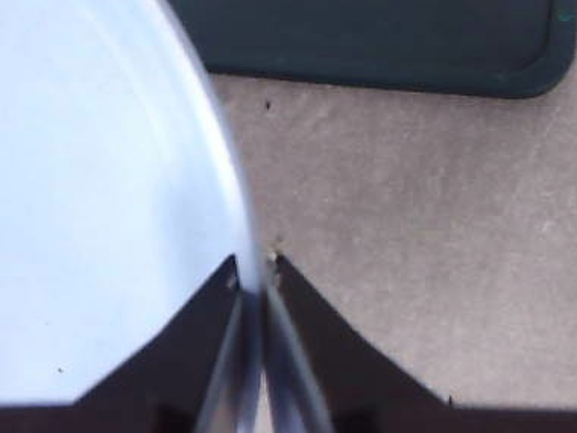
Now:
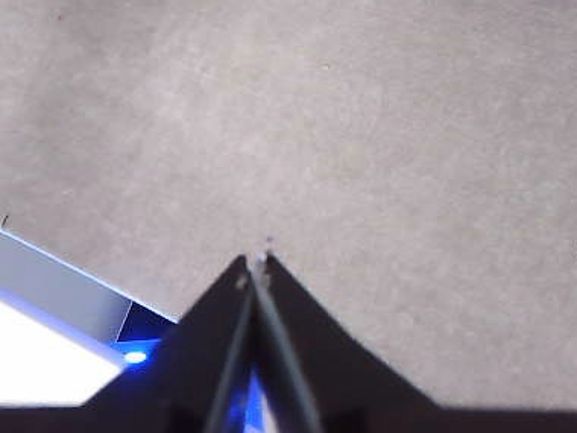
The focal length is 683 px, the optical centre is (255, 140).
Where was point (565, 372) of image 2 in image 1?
out of view
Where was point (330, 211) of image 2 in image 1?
hidden
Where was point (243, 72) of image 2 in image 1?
hidden
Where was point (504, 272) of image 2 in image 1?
out of view
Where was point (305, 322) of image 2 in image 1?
on the gripper
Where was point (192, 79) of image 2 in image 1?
hidden
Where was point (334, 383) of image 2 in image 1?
on the gripper
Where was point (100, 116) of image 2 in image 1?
out of view
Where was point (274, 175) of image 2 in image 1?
hidden
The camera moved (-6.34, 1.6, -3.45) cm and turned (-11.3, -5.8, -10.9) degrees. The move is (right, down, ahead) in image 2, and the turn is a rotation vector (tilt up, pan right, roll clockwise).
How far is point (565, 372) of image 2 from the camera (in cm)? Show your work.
In image 1: out of view, so can't triangulate
Depth ≈ 33.7 cm
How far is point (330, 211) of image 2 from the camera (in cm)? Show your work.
In image 1: hidden, so can't triangulate
Depth ≈ 38.6 cm
